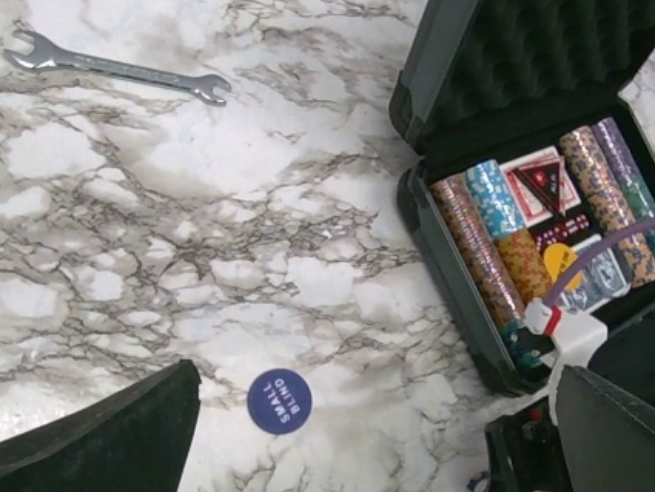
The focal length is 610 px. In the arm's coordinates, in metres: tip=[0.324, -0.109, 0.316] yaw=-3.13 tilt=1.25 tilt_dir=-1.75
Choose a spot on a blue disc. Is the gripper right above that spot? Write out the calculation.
Blue disc: at (279, 398)
Where the gripper would land: (167, 462)
Error right in the image ≈ 0.072 m
Error up in the image ≈ 0.048 m
Image right, in the arm's axes = (cos(yaw), sin(yaw)) = (cos(-3.13), sin(-3.13)) = (-1.000, -0.012)
Image up, in the arm's axes = (-sin(yaw), cos(yaw)) = (0.012, -1.000)
Move = error right · image right + error up · image up = 0.072 · (-1.000, -0.012) + 0.048 · (0.012, -1.000) = (-0.071, -0.049) m
Goal = tip + move = (0.324, -0.109) + (-0.071, -0.049) = (0.253, -0.158) m
Distance to move = √((-0.071)² + (-0.049)²) = 0.086 m
Lined up (within 0.02 m)? 0.086 ≥ 0.02, so no
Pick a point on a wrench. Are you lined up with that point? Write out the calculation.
Wrench: at (47, 57)
Where the gripper would land: (167, 462)
Error right in the image ≈ -0.116 m
Error up in the image ≈ 0.271 m
Image right, in the arm's axes = (cos(yaw), sin(yaw)) = (cos(-3.13), sin(-3.13)) = (-1.000, -0.012)
Image up, in the arm's axes = (-sin(yaw), cos(yaw)) = (0.012, -1.000)
Move = error right · image right + error up · image up = -0.116 · (-1.000, -0.012) + 0.271 · (0.012, -1.000) = (0.119, -0.270) m
Goal = tip + move = (0.324, -0.109) + (0.119, -0.270) = (0.443, -0.379) m
Distance to move = √(0.119² + (-0.270)²) = 0.295 m
Lined up (within 0.02 m)? 0.295 ≥ 0.02, so no
